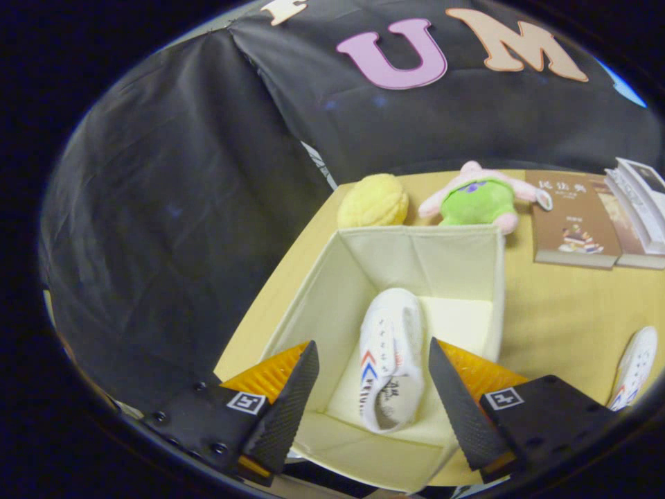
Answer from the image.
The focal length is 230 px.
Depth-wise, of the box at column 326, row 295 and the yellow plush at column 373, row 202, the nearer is the box.
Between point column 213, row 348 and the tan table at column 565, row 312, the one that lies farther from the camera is point column 213, row 348.
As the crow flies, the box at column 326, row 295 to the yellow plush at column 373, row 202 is 27.1 cm.
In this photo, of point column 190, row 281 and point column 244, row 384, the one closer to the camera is point column 244, row 384.
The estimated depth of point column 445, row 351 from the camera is 11.0 cm.
